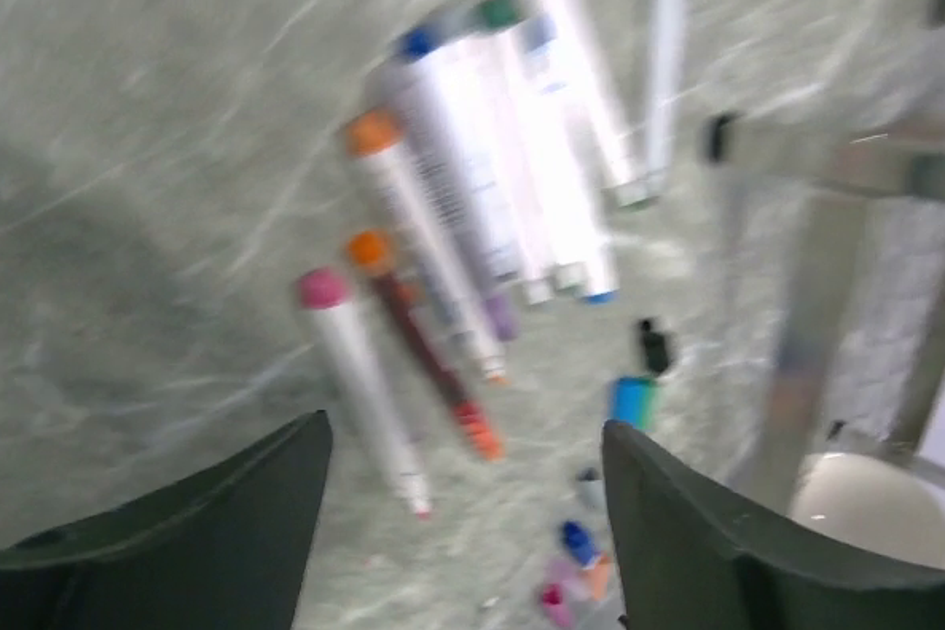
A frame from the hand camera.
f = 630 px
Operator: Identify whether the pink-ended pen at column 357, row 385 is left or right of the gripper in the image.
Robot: left
